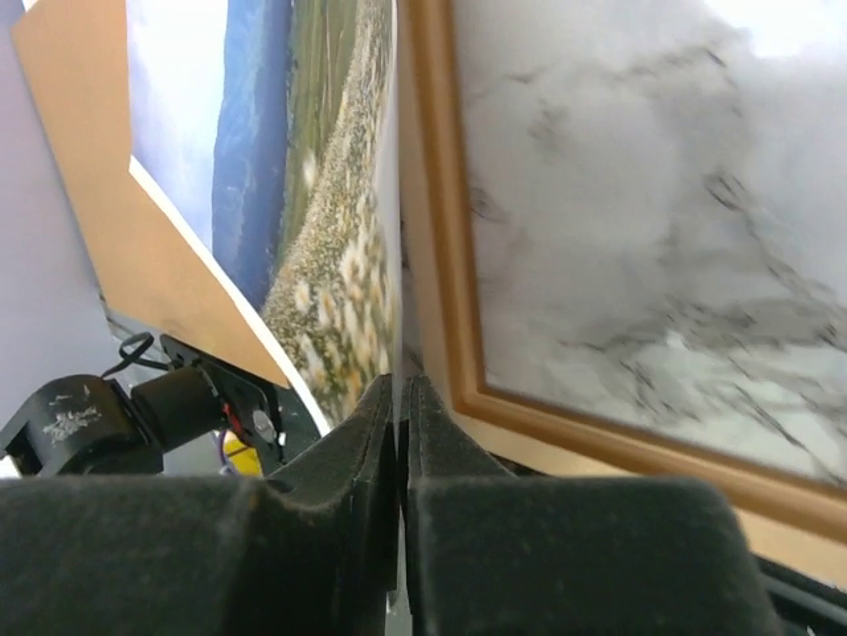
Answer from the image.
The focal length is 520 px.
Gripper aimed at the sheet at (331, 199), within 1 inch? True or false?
false
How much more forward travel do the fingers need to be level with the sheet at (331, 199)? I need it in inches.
5.2 inches
